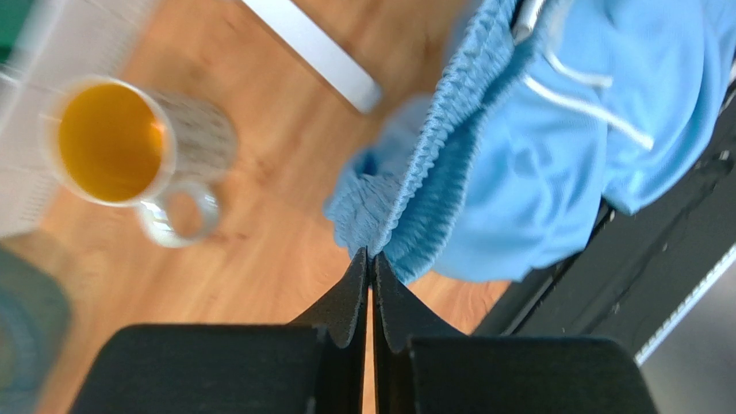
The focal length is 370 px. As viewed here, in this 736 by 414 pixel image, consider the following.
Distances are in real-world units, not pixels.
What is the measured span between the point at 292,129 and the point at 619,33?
297 millimetres

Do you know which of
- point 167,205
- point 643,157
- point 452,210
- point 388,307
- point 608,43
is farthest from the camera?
point 643,157

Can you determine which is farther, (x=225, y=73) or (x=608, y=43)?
(x=225, y=73)

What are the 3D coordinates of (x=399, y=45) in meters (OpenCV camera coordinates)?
(0.024, -0.154, 0.345)

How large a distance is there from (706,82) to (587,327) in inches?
9.87

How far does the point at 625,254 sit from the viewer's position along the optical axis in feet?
1.22

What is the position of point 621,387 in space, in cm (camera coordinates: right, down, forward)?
(2.1, 1.5, 3.1)

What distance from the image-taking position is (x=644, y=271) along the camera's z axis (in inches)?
14.70

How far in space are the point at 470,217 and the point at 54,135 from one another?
1.050 ft

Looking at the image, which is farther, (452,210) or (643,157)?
(643,157)

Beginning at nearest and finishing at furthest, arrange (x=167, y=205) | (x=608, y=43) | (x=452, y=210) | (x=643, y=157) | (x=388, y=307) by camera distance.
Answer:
(x=388, y=307)
(x=452, y=210)
(x=167, y=205)
(x=608, y=43)
(x=643, y=157)

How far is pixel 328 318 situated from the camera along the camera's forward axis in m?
0.08

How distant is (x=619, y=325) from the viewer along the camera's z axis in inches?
15.10

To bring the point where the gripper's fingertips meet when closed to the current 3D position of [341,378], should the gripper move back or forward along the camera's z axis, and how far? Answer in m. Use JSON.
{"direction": "back", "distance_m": 0.099}

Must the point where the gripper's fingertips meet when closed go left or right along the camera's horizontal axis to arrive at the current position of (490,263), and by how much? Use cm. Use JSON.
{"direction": "right", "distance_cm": 10.5}

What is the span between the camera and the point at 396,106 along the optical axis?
355 mm

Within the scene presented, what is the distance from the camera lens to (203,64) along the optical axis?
35.3cm

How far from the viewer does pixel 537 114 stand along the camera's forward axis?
1.045ft

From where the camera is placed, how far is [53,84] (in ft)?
1.00

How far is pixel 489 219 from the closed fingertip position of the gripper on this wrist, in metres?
0.21

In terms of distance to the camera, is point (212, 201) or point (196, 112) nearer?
point (196, 112)

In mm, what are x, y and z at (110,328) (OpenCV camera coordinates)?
(-290, 129, 407)

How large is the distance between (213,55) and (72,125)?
0.461ft

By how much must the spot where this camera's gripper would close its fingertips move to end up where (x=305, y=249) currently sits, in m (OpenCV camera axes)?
(-0.069, 0.021, 0.235)

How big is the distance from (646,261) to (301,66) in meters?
0.39

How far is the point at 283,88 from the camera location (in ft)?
1.17

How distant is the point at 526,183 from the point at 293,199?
219 mm
